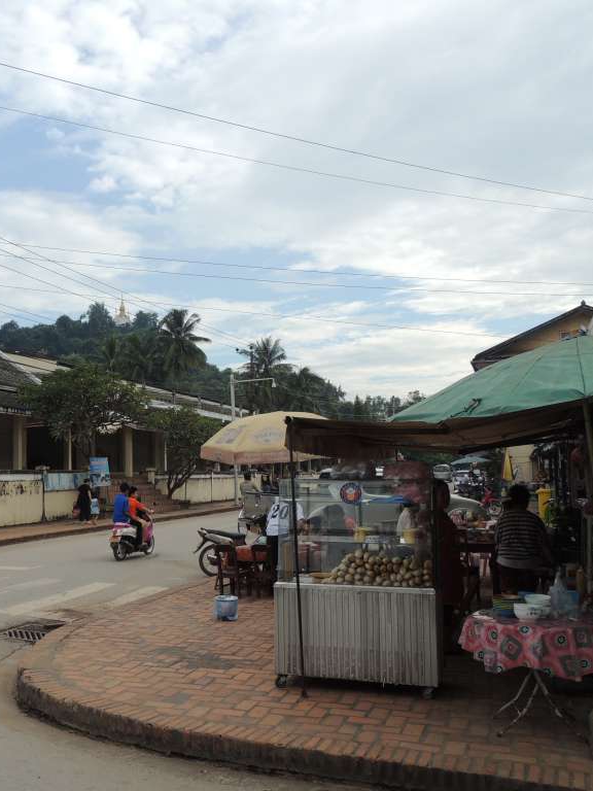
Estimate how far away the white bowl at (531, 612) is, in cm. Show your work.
Opposite edges: (513, 611), (549, 611)
Physical size ~ 24.9 cm
Size in pixels = 549 - 513 = 36 px
Focal length ~ 780 px
Distance from the camera = focal length * physical size / size in pixels = 780 * 24.9 / 36 = 539.5 cm
